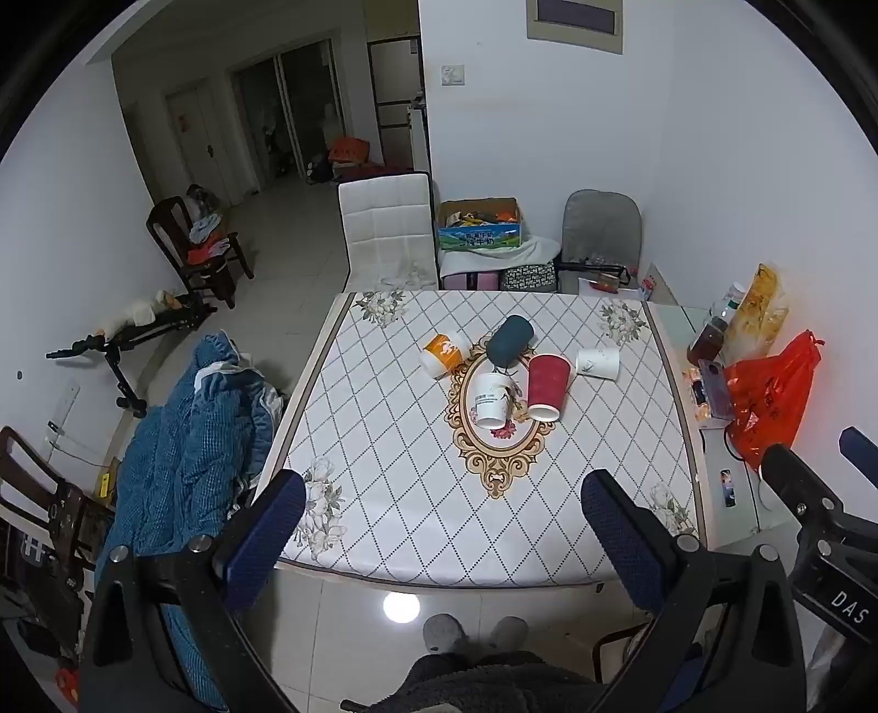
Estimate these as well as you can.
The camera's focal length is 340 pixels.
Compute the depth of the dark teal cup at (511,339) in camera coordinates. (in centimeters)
70.5 centimeters

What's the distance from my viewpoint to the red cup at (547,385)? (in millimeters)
619 millimeters

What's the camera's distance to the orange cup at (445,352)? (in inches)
26.9 inches

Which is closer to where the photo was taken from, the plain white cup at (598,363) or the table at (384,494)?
The table

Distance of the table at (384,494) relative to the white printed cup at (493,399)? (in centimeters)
26.3 centimeters

